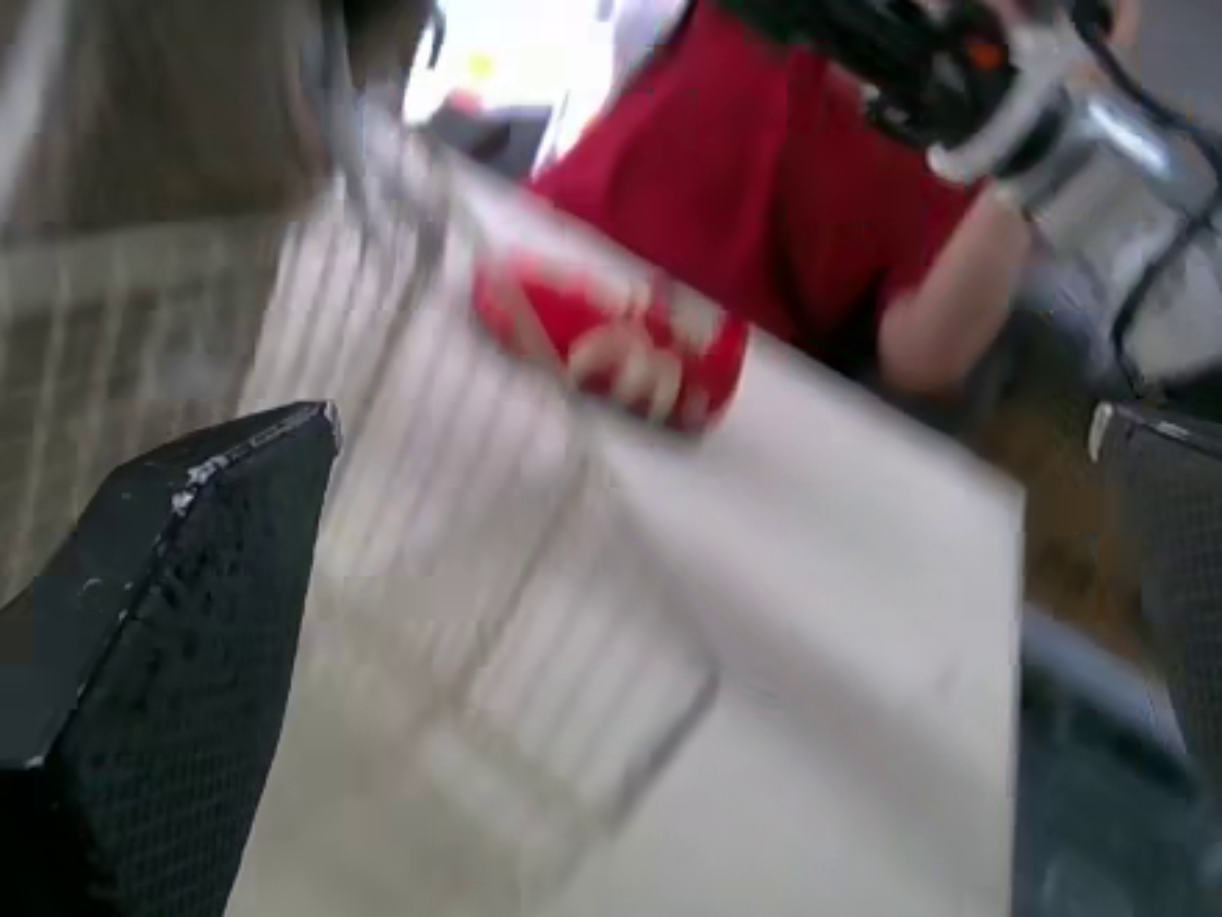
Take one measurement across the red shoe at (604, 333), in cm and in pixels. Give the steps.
Physical size: about 5.7 cm
Opposite edges: (582, 391), (619, 295)
Apparent size = sqrt((619 - 582)^2 + (391 - 295)^2) = 103 px
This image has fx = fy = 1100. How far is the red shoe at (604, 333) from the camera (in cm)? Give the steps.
Distance = focal length * physical size / apparent size = 1100 * 5.7 / 103 = 60.9 cm
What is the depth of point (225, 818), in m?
0.074
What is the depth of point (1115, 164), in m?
0.417
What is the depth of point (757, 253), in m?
0.968
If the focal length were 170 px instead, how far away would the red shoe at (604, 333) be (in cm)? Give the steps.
Distance = focal length * physical size / apparent size = 170 * 5.7 / 103 = 9.4 cm
